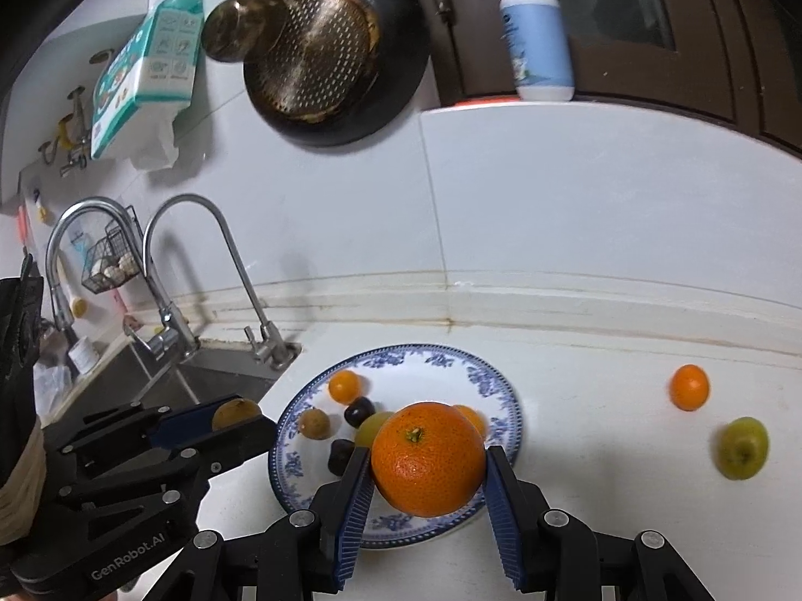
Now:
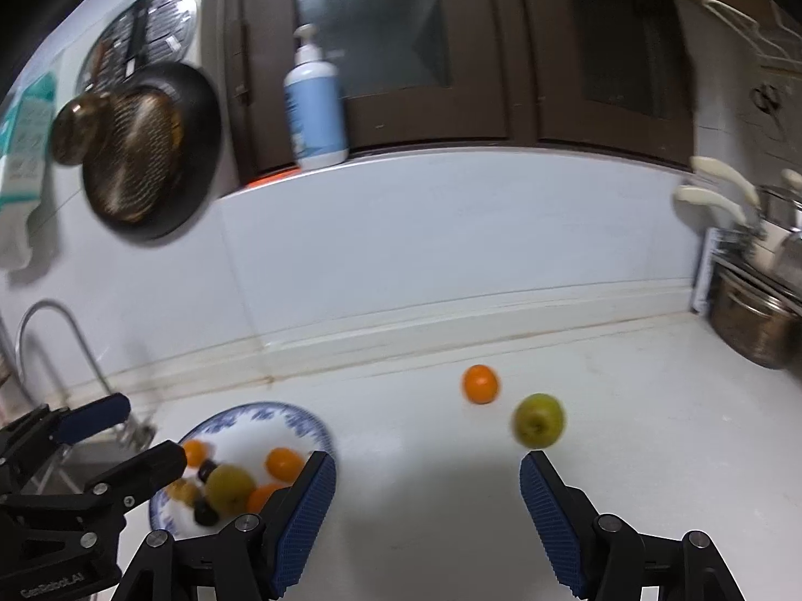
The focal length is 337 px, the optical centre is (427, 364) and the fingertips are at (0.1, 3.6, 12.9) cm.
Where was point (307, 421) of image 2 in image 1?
[494, 380]
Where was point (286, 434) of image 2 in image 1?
[467, 389]
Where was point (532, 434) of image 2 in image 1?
[736, 463]
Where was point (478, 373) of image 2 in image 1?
[691, 375]
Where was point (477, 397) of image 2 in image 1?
[684, 401]
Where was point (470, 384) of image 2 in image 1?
[682, 384]
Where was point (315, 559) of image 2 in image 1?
[462, 549]
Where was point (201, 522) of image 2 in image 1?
[333, 470]
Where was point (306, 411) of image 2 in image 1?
[493, 369]
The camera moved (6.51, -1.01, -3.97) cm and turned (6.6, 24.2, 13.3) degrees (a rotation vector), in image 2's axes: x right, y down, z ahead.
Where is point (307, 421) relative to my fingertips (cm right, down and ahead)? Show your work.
Match in image 1: (494, 380)
Lens distortion: too large to triangulate
Depth by eye ≈ 33.5 cm
Right of the camera ≈ -12.6 cm
Down from the camera ≈ 5.9 cm
Offset = (right, down, depth) - fingertips = (-12.6, 5.9, 33.5) - (0.1, 3.6, 12.9) = (-12.7, 2.3, 20.6) cm
Between the fingers? no
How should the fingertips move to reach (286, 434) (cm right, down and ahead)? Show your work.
Match in image 1: (467, 389)
Lens distortion: too large to triangulate
Depth by eye ≈ 32.7 cm
Right of the camera ≈ -14.8 cm
Down from the camera ≈ 7.4 cm
Offset = (right, down, depth) - fingertips = (-14.8, 7.4, 32.7) - (0.1, 3.6, 12.9) = (-14.9, 3.8, 19.8) cm
Between the fingers? no
